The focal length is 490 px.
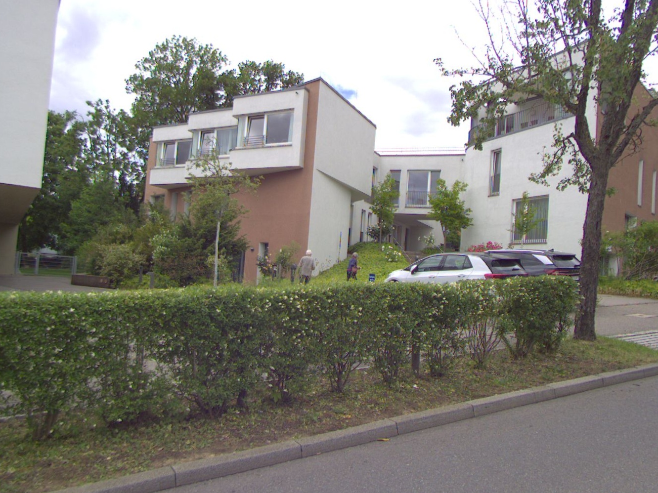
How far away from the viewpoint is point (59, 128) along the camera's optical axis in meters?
44.3

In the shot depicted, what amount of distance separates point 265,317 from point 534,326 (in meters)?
4.24

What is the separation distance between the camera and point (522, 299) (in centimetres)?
679

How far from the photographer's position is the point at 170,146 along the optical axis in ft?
103

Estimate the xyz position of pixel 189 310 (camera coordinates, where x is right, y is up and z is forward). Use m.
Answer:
(-1.19, -0.52, 4.04)

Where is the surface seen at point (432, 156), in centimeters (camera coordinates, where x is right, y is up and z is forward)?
(717, 604, 3477)

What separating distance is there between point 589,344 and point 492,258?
17.6 ft

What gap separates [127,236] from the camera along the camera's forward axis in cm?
2295

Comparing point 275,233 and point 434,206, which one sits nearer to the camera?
point 275,233

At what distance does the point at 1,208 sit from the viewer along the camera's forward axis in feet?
62.0

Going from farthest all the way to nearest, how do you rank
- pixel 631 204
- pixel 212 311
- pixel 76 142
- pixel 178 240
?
pixel 76 142, pixel 631 204, pixel 178 240, pixel 212 311

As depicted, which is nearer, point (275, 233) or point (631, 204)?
point (275, 233)

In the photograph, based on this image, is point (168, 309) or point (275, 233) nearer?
point (168, 309)

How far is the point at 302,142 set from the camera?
894 inches

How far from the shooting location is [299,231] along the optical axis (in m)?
22.3

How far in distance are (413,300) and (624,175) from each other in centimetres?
2698

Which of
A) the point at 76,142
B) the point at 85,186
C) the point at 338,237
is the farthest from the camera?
the point at 76,142

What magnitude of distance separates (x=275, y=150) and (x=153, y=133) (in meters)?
11.6

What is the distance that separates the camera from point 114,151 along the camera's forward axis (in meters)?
44.1

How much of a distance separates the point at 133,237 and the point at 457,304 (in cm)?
1862

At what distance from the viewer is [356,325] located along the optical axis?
514 centimetres

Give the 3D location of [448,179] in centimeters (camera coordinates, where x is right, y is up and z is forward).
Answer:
(819, 446, 3438)

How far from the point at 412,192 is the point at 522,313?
103 ft
